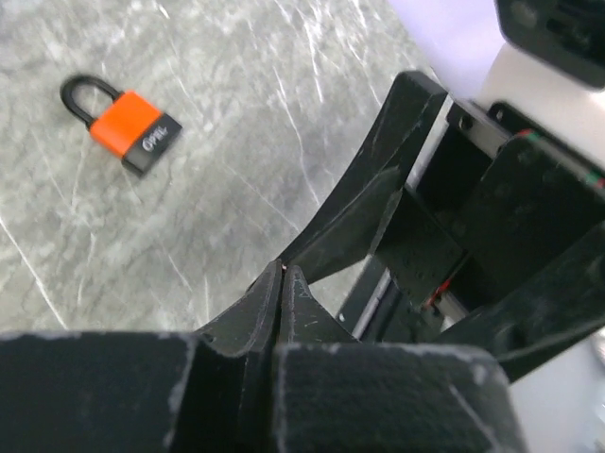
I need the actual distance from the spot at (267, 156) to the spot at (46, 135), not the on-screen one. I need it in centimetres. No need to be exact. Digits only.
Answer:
16
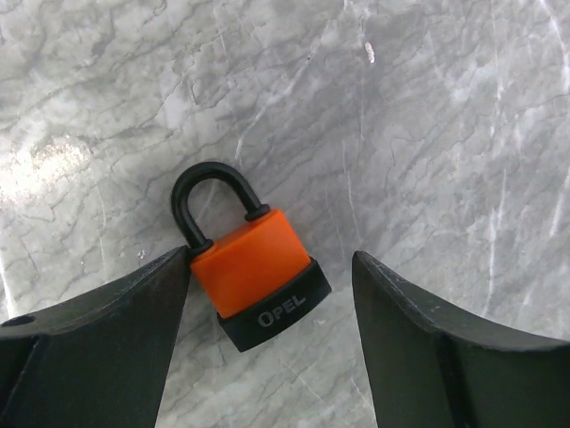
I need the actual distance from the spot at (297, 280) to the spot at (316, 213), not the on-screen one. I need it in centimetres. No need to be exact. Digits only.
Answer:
4
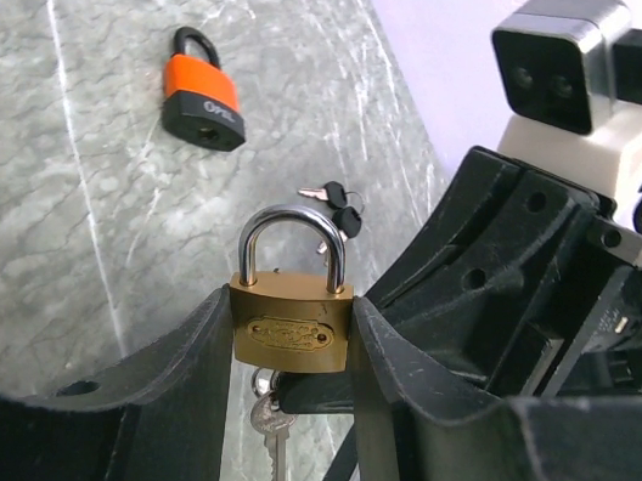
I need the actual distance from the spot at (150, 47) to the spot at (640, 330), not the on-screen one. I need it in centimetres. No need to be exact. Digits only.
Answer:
28
